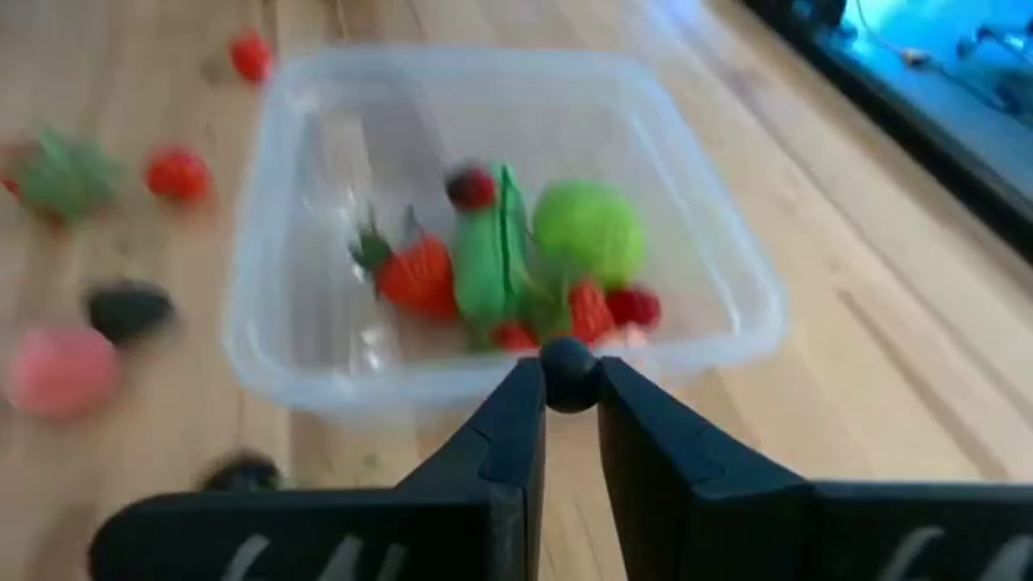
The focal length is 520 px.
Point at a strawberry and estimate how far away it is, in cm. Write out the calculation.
Pixel: (586, 297)
Edges: (577, 284), (596, 338)
Apparent size = sqrt((596 - 577)**2 + (338 - 284)**2) = 57 px
Physical size ~ 2.1 cm
Depth = focal length * physical size / apparent size = 520 * 2.1 / 57 = 19.2 cm
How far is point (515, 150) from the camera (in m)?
0.28
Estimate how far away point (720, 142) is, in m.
0.34
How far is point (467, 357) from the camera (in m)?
0.22
